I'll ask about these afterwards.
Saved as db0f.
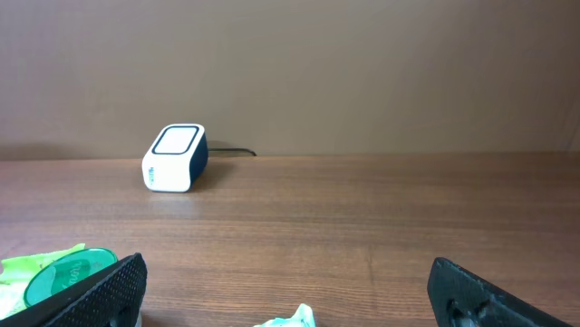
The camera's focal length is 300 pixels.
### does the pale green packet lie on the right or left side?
left

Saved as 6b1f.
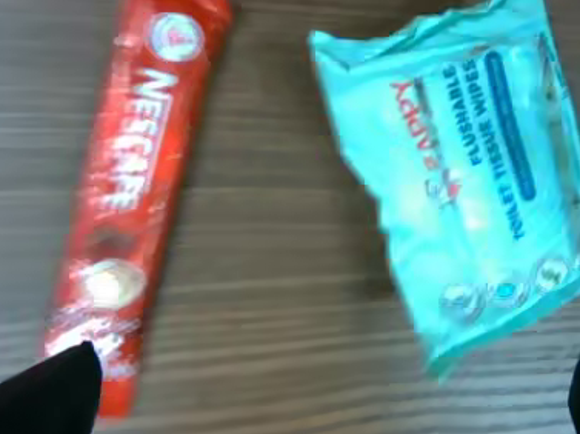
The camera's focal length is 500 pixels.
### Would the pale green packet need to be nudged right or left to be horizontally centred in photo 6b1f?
left

